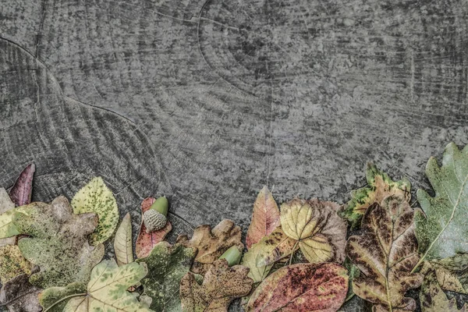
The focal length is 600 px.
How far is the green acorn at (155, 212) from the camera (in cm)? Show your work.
Edge pixels: (158, 197), (158, 230)
Actual span ≈ 2.8 cm
Span in pixels = 230 − 197 = 33 px
Distance = focal length × actual span / span in pixels = 600 × 2.8 / 33 = 50.9 cm
